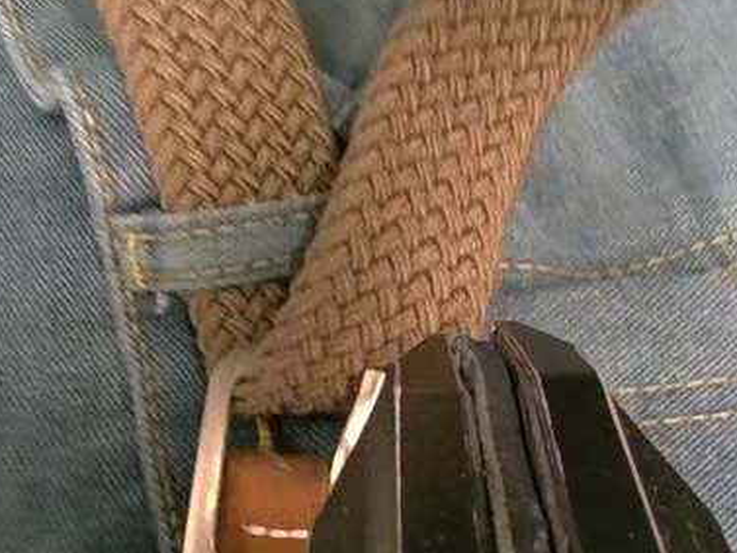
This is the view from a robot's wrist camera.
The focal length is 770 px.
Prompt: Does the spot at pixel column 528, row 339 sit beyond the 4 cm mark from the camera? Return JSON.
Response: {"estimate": true}

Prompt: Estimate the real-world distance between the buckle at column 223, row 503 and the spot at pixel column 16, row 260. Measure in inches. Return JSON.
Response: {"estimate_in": 2.5}

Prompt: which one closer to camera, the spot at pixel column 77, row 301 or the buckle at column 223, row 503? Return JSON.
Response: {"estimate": "buckle at column 223, row 503"}

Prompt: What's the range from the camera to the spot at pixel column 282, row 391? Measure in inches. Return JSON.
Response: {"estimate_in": 4.3}

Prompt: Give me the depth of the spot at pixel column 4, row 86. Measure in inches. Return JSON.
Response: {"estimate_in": 5.9}

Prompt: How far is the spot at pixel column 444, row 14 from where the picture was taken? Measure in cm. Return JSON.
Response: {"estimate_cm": 10.8}

